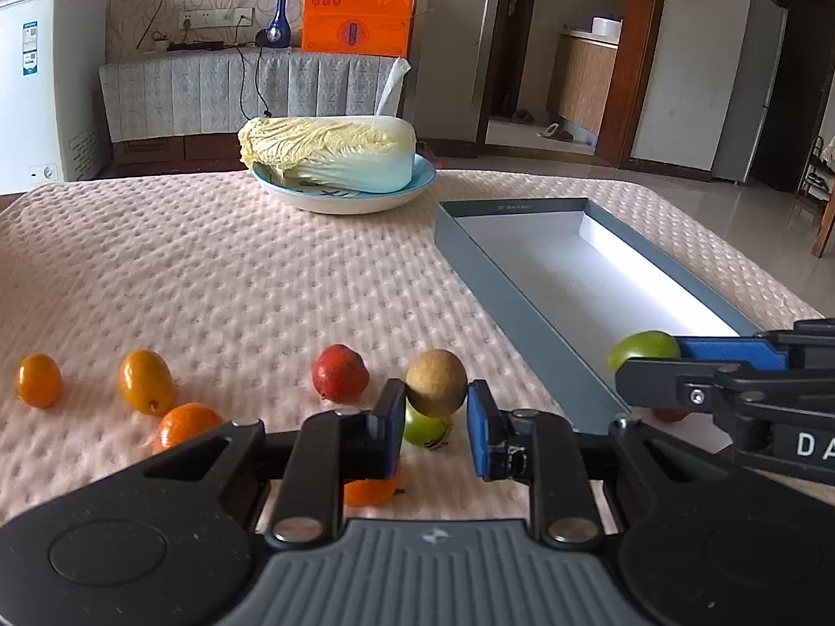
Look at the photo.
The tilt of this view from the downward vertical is 54 degrees.
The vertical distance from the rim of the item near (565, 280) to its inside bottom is 39 mm.
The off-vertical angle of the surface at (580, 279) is 90 degrees.
